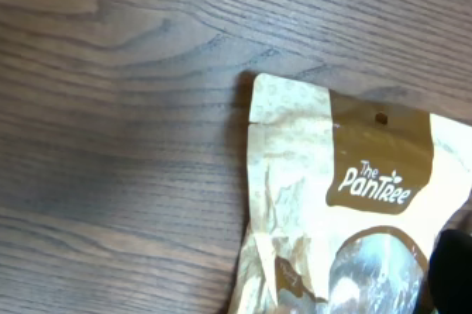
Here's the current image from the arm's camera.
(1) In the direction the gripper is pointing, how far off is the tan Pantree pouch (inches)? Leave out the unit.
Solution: 4.9
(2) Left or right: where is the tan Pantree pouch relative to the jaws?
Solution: right
